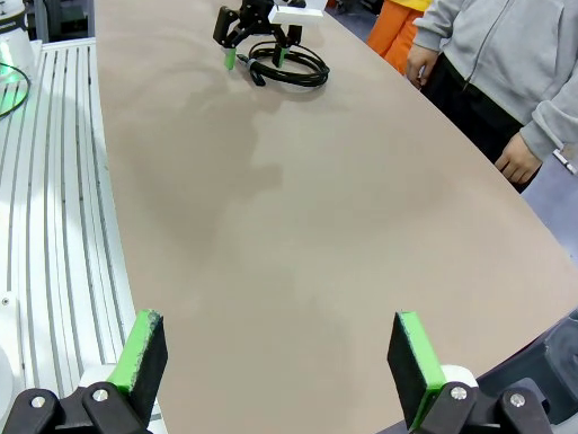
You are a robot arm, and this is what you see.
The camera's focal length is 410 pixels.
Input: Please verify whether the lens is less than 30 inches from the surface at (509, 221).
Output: Yes
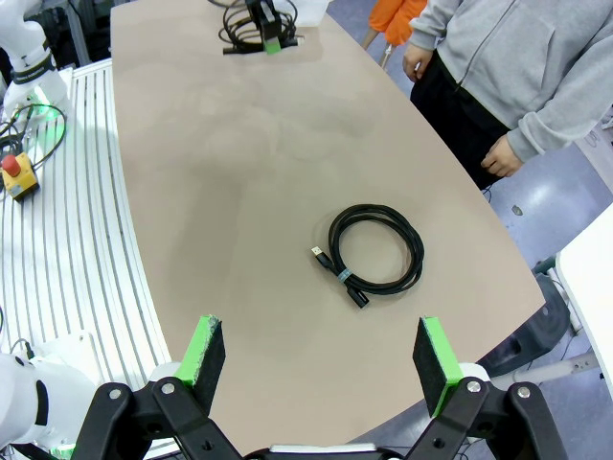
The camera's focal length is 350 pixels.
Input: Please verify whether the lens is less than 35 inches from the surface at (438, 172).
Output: Yes
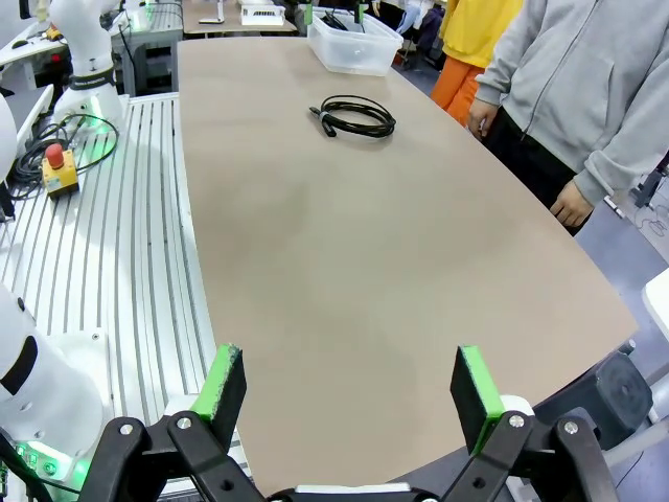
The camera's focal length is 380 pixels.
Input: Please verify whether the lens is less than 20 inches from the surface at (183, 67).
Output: No
